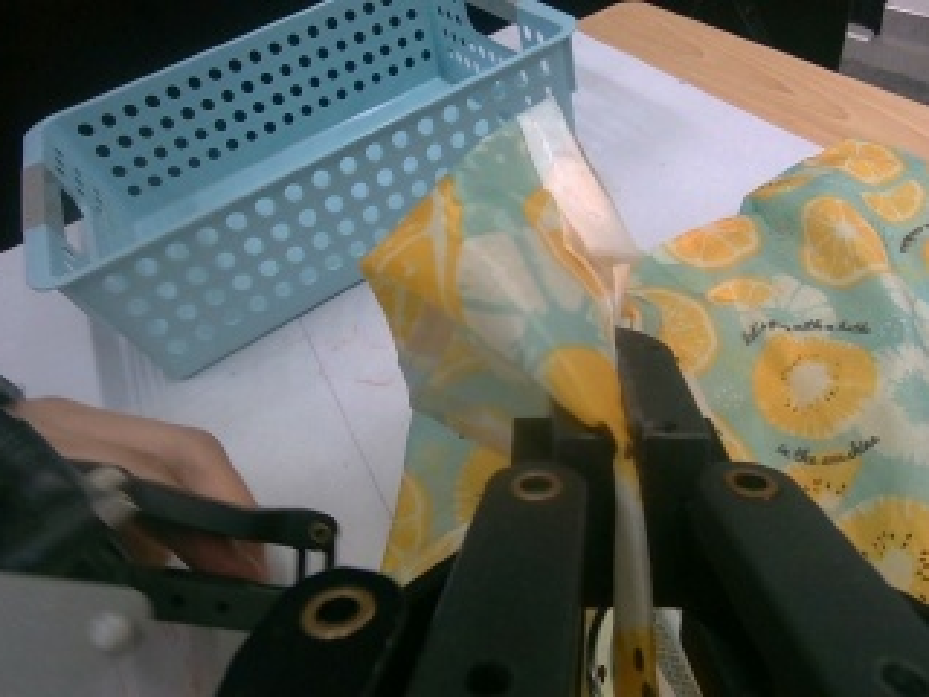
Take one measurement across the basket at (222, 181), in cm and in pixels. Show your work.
Real size: about 28.2 cm
Edges: (30, 283), (571, 56)
Size in the image = sqrt((571 - 30)^2 + (283 - 56)^2) = 587 px
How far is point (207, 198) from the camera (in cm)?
45.4
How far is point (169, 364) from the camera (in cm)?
32.4
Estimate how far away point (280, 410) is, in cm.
31.0
